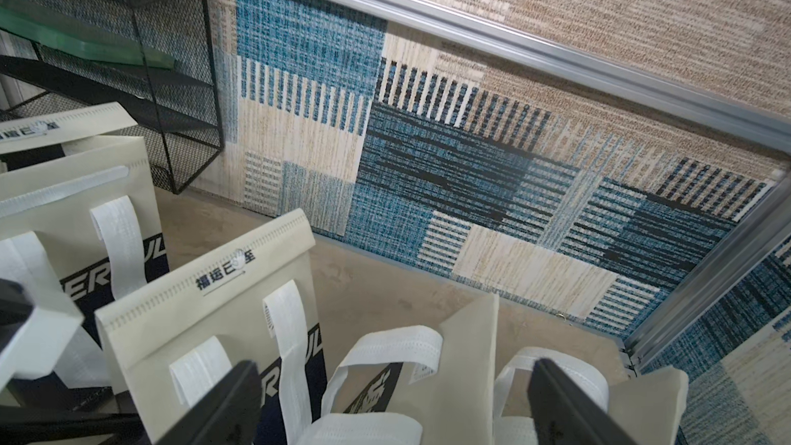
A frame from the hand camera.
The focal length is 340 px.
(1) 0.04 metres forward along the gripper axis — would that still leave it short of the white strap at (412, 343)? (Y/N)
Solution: Y
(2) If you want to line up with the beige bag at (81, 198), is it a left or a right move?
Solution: Left, that's it.
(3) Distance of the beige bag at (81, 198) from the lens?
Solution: It's about 0.245 metres away.
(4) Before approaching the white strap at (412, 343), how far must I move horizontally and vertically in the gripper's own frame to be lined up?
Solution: It's 0.010 metres to the right and 0.099 metres down in the gripper's frame.
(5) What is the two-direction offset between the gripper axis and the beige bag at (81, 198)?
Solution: Aligning the claw with the beige bag at (81, 198) in the gripper's frame takes 0.225 metres to the left and 0.028 metres down.
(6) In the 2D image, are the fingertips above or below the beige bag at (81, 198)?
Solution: The fingertips appear below the beige bag at (81, 198) in the 2D image.
